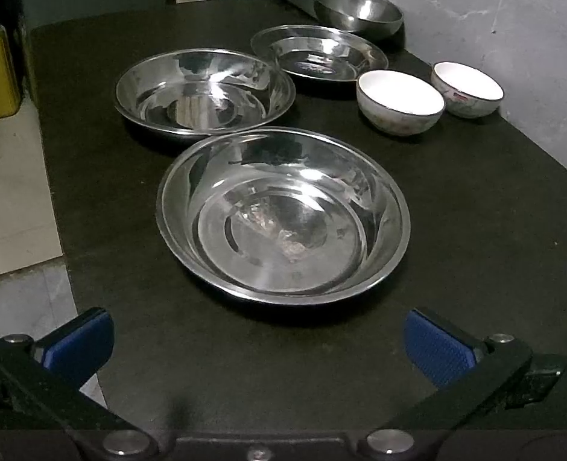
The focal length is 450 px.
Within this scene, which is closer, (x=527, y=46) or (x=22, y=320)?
(x=527, y=46)

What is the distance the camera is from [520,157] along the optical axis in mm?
432

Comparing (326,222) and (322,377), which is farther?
(326,222)

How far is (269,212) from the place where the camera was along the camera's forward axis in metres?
0.319

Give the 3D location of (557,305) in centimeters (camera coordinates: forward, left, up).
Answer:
(29.5, -20.8, -5.9)

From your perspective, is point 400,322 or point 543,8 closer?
point 400,322

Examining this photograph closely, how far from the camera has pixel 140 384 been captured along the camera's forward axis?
225 millimetres

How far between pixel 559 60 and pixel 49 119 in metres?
0.533

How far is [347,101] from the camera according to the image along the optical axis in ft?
1.505

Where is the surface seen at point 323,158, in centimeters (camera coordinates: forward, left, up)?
(35.0, -3.2, 5.6)

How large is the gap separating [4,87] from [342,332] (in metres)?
1.777

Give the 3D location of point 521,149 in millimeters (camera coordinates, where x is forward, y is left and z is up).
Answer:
(442, -263, 85)

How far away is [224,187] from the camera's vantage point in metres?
0.324

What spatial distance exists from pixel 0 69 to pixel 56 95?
1.398 metres

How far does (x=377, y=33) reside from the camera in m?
0.540

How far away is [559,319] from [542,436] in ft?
0.942

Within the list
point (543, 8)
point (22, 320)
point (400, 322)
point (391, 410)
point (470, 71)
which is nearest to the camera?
point (391, 410)

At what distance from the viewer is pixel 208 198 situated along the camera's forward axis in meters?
0.315

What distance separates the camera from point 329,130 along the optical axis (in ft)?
1.362

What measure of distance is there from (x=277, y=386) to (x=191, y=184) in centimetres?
15.3

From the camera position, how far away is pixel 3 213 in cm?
126.3

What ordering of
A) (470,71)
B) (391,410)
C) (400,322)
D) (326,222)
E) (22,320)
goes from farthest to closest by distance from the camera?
(22,320) → (470,71) → (326,222) → (400,322) → (391,410)

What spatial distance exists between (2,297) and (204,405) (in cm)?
111.8
